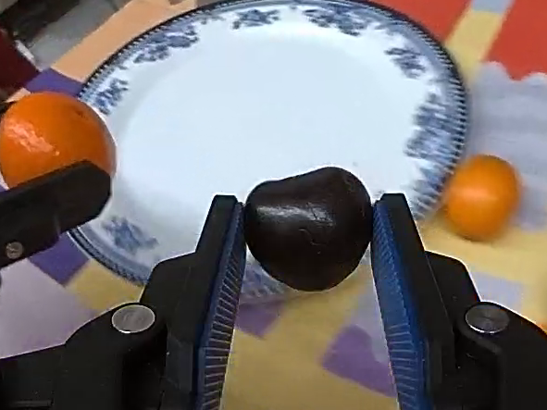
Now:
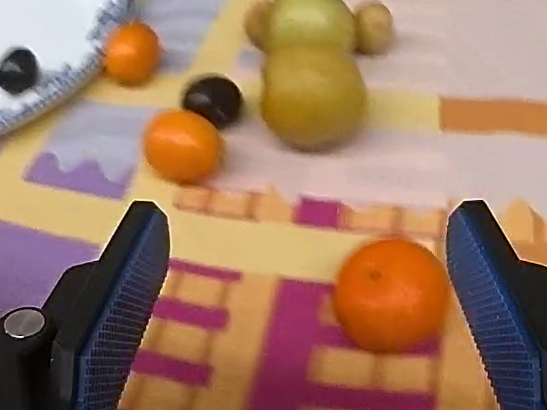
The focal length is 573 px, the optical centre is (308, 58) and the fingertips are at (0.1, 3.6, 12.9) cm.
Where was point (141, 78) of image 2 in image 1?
[491, 231]
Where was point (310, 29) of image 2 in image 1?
out of view
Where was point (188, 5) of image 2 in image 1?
[531, 112]
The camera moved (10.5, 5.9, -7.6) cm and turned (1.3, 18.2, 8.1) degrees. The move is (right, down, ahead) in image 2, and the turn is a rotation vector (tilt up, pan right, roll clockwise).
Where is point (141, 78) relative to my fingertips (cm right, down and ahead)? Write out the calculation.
Match in image 1: (491, 231)
Lens distortion: too large to triangulate
Depth by eye ≈ 30.3 cm
Right of the camera ≈ -9.1 cm
Down from the camera ≈ 1.0 cm
From the fingertips = (right, down, depth) - fingertips = (-9.1, 1.0, 30.3) - (0.1, 3.6, 12.9) = (-9.2, -2.6, 17.4) cm
Between the fingers? no
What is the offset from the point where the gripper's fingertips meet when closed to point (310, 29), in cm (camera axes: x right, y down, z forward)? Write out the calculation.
Match in image 1: out of view, so can't triangulate
Depth by eye ≈ 27.8 cm
Right of the camera = (x - centre x) × depth / focal length = (310 - 308) × 27.8 / 573 = 0.1 cm
Down from the camera = (y - centre y) × depth / focal length = (29 - 58) × 27.8 / 573 = -1.4 cm
From the fingertips = (right, down, depth) - fingertips = (0.1, -1.4, 27.8) - (0.1, 3.6, 12.9) = (0.0, -5.0, 14.9) cm
Between the fingers? no
